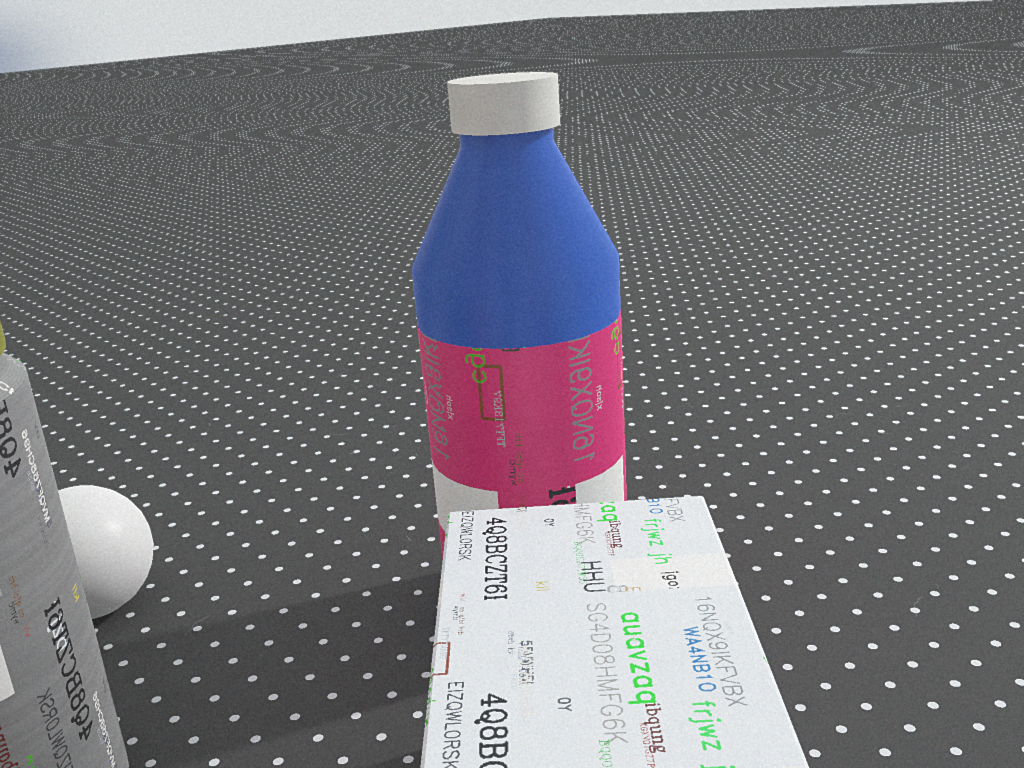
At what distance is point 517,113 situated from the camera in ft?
0.861

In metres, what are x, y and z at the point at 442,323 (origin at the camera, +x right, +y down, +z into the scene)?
(-0.019, -0.017, 0.276)

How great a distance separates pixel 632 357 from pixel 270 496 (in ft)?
0.705

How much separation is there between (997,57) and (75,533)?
2.046 m

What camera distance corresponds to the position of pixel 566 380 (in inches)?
10.87

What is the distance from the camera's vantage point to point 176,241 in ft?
2.932

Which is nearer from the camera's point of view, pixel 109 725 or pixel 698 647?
pixel 698 647

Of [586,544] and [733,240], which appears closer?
[586,544]

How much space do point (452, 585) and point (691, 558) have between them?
0.053 m

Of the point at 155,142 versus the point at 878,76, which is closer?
the point at 155,142

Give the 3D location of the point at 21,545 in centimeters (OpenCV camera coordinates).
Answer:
(-10.5, 3.5, 21.7)

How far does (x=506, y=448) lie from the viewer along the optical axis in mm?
281

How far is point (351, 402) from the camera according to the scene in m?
0.509

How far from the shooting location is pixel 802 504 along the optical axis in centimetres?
38.1

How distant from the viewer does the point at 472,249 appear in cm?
26.8

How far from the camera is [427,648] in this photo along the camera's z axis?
0.314 metres

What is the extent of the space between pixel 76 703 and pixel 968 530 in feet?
0.952
